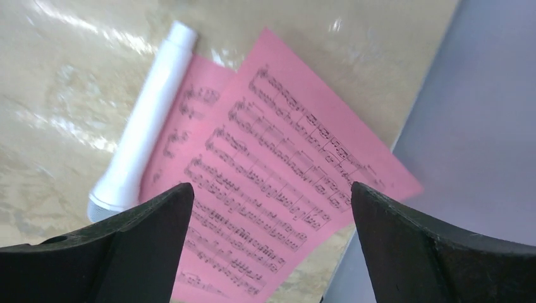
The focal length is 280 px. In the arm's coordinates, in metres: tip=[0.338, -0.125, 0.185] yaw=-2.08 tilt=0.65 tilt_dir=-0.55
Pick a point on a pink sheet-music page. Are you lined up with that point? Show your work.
Pink sheet-music page: at (280, 148)
Where the gripper would land, going straight down: (267, 152)
Offset right in the picture ≈ 0.016 m
Offset up in the picture ≈ 0.004 m
Picture right, in the arm's axes = (cos(yaw), sin(yaw)) = (cos(-2.08), sin(-2.08)) = (-0.487, -0.873)
Picture up, in the arm's axes = (-sin(yaw), cos(yaw)) = (0.873, -0.487)
Move = offset right · picture right + offset up · picture up = 0.016 · (-0.487, -0.873) + 0.004 · (0.873, -0.487) = (-0.004, -0.016) m
Goal = tip + move = (0.338, -0.125) + (-0.004, -0.016) = (0.334, -0.141) m
Distance to move = √((-0.004)² + (-0.016)²) = 0.016 m
Lined up (within 0.02 m)? 0.016 < 0.02, so yes
